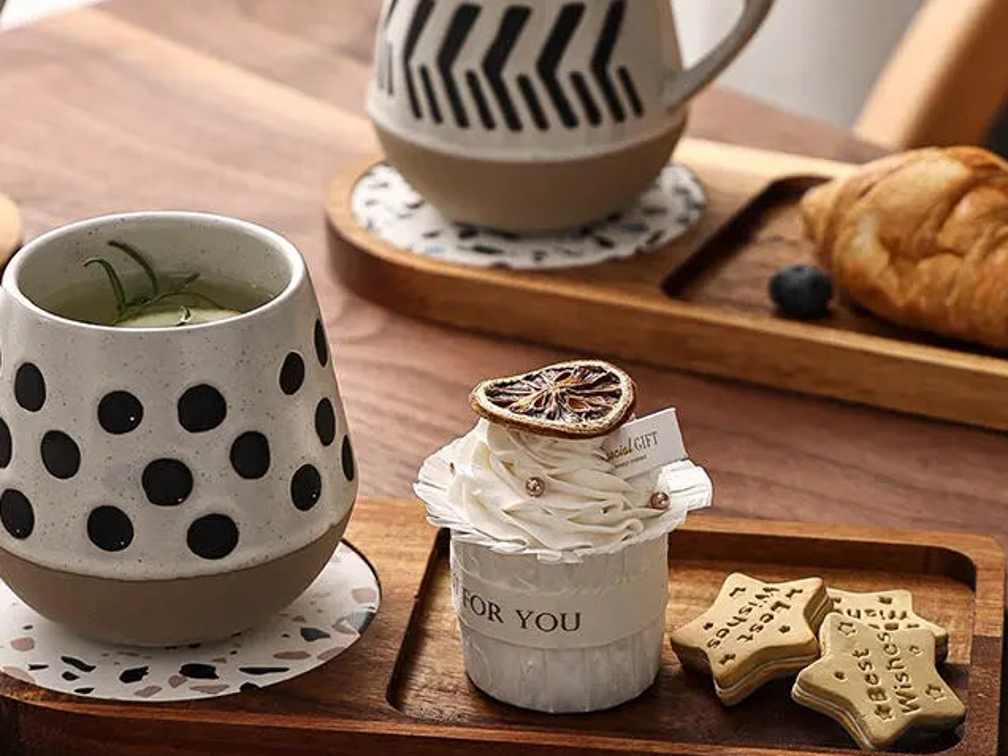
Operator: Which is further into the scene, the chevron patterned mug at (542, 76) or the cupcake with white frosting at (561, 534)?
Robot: The chevron patterned mug.
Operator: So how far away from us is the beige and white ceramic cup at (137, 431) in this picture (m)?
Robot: 0.788m.
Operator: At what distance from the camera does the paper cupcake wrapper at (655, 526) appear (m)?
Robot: 0.792m.
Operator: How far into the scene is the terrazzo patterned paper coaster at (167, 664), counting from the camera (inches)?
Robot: 32.6in.
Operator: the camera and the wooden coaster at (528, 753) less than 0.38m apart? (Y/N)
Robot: N.
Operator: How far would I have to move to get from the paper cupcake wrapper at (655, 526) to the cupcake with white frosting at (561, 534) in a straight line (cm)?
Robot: 2.5cm.
